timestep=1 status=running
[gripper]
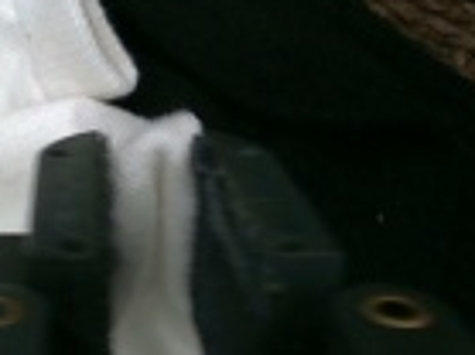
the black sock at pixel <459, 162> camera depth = 132 millimetres
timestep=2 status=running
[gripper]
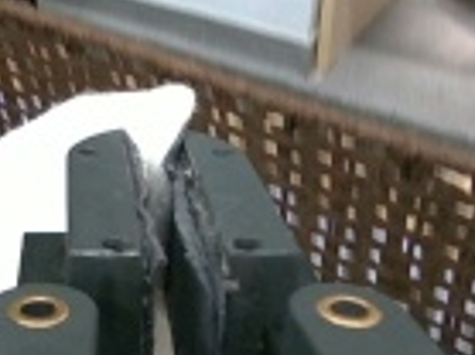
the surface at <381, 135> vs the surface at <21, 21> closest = The surface at <381, 135>
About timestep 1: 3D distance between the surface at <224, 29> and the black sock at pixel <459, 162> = 45 millimetres
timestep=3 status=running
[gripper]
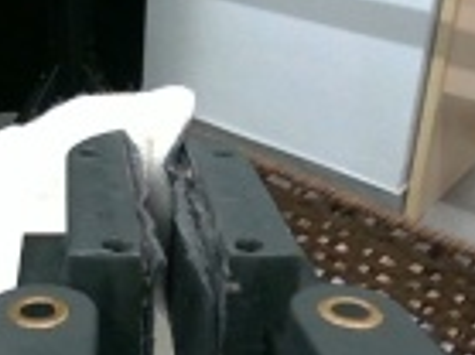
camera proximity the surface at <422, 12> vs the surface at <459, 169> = The surface at <422, 12>
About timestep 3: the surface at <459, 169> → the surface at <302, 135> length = 371 millimetres
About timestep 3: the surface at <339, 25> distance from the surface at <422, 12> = 172 millimetres
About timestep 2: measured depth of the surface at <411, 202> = 283 millimetres
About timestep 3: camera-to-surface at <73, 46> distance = 1662 millimetres
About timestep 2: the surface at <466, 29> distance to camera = 1757 millimetres
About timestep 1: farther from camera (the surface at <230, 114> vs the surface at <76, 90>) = The surface at <230, 114>
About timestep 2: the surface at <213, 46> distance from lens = 1676 millimetres
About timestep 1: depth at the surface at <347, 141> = 129 millimetres
